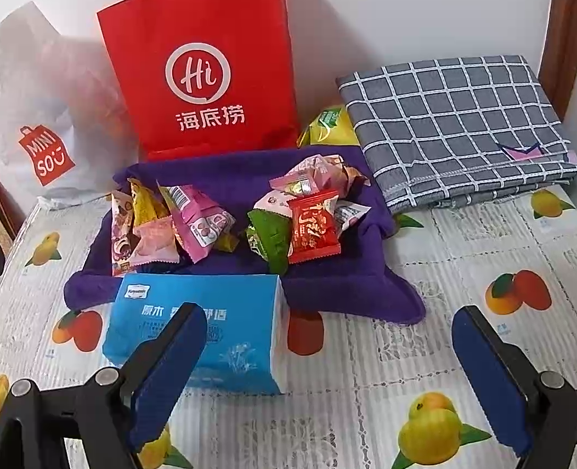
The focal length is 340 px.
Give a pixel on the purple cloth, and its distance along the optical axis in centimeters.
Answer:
(235, 178), 45.6 centimeters

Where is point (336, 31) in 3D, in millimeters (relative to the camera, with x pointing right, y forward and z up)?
(64, 437, 303)

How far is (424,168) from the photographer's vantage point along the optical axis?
375mm

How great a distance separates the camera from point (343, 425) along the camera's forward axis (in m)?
0.239

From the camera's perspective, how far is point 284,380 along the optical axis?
0.271 metres

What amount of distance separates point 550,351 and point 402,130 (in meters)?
0.322

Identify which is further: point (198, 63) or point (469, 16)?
point (469, 16)

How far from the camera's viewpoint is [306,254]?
0.330 m

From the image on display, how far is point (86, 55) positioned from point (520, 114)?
71.5cm

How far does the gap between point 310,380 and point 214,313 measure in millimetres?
99

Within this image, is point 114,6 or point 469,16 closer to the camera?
point 114,6

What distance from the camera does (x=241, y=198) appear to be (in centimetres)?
43.2

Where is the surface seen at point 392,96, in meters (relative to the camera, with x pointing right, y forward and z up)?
(0.144, 0.431, 0.194)

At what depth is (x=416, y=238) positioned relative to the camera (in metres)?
0.355

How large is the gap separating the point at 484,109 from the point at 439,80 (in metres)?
0.082

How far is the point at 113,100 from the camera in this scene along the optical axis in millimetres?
438

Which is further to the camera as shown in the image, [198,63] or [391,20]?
[391,20]

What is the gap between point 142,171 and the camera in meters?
0.461
